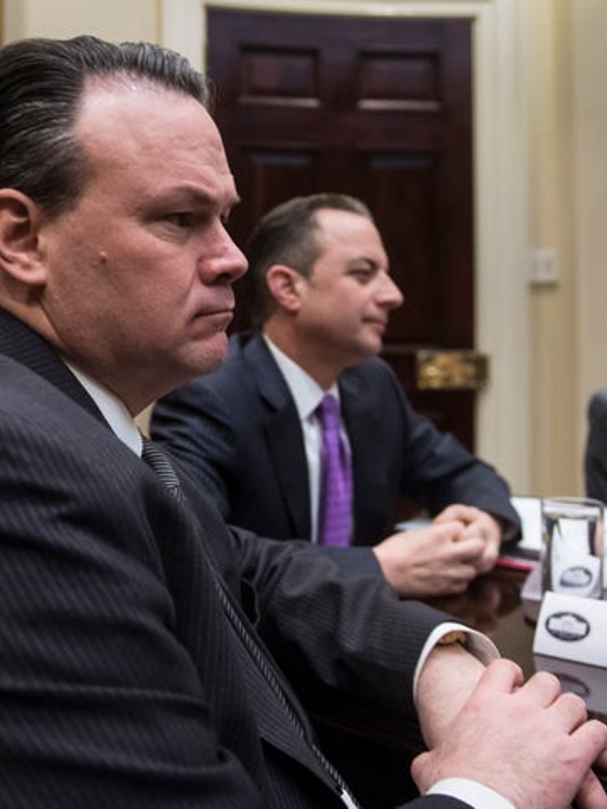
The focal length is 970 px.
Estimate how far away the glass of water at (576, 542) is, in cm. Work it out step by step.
Opposite edges: (573, 497), (573, 594)
Real size ~ 14.0 cm
Size in pixels = 594 - 497 = 97 px
Depth = focal length * real size / size in pixels = 970 * 14.0 / 97 = 140.0 cm
